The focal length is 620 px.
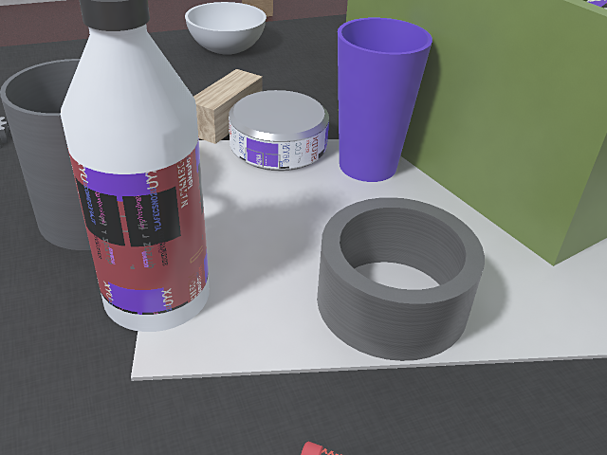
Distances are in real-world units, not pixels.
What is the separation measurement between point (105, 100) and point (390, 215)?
19.7 centimetres

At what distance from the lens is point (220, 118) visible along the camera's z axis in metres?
0.538

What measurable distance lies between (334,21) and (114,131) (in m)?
0.566

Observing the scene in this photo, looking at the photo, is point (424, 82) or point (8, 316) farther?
point (424, 82)

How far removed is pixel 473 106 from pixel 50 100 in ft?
0.991

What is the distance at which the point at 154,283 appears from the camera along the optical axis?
35.1 centimetres

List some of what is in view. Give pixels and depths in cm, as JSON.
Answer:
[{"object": "can", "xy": [278, 130], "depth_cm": 49.9}, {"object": "bottle", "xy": [137, 171], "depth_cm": 30.3}, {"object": "cup", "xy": [377, 92], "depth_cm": 45.1}]

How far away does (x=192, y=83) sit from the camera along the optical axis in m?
0.640

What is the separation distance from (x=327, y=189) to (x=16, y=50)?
1.363 ft

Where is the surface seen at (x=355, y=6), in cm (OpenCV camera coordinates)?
(4.4, -18.9, 53.0)

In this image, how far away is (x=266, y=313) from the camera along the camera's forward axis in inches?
15.38

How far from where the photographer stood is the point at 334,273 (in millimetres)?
354

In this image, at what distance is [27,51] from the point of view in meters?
0.683

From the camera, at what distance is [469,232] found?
0.386m

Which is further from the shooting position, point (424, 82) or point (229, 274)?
point (424, 82)

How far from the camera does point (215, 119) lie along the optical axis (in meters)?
0.532

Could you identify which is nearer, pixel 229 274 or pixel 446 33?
pixel 229 274

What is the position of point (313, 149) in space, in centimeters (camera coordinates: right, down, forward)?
(0.8, -6.5, 51.2)
